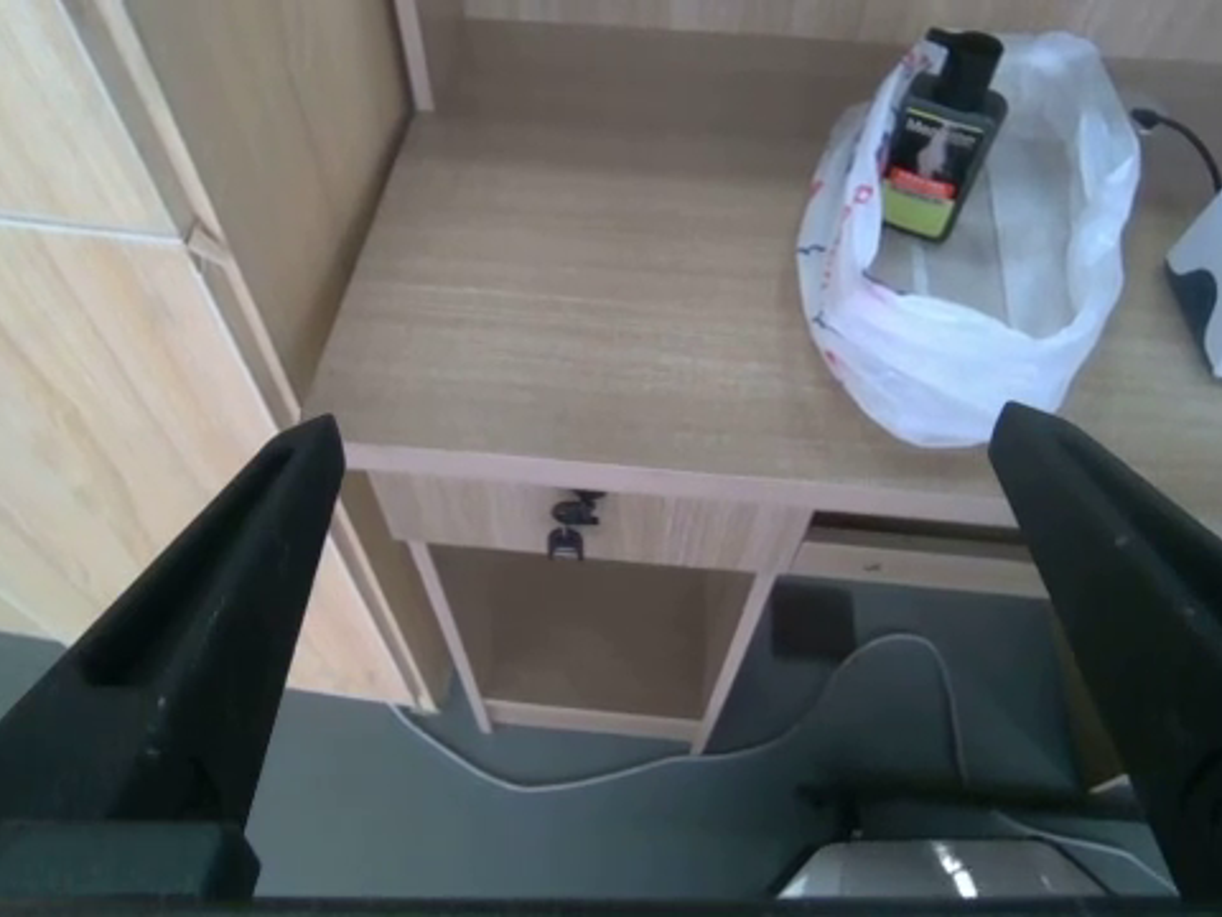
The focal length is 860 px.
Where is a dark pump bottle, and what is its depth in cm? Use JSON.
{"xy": [950, 113], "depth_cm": 53.1}
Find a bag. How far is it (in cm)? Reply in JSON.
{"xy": [955, 327], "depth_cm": 43.7}
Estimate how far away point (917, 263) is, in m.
0.593
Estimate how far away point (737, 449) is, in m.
0.506
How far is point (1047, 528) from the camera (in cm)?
11.7
